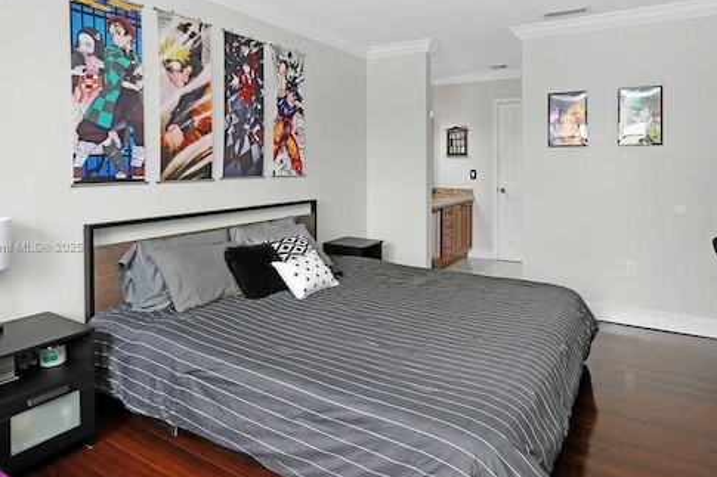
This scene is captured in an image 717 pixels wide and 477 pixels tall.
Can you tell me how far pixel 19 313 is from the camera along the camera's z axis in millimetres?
2674

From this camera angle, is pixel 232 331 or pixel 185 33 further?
pixel 185 33

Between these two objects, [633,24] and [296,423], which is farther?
[633,24]

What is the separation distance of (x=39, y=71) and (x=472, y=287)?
2.70m

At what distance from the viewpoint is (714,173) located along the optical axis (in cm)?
407

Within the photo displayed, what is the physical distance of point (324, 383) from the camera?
202 centimetres

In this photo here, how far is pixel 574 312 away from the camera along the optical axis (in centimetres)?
302

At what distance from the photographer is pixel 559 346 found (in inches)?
96.4

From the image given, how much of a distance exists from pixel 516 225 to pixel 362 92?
3049 millimetres

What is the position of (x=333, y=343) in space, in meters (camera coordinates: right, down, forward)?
(-0.11, 0.48, 2.44)

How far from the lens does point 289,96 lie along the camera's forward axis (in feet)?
14.3

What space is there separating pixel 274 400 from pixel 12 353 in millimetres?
1097

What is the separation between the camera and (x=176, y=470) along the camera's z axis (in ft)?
7.62

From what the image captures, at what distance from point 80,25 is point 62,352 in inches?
66.9

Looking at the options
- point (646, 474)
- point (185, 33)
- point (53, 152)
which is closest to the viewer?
point (646, 474)

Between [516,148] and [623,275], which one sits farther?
[516,148]

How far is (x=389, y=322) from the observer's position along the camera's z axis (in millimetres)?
2740

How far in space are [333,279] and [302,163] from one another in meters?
1.37

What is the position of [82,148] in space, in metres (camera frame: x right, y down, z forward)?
(-1.49, -0.48, 2.91)

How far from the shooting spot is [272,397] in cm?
206

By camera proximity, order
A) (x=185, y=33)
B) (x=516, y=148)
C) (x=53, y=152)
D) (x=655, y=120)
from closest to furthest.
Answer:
(x=53, y=152), (x=185, y=33), (x=655, y=120), (x=516, y=148)

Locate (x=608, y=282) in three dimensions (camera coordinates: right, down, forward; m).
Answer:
(2.15, 0.38, 4.56)

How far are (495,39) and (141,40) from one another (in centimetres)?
324
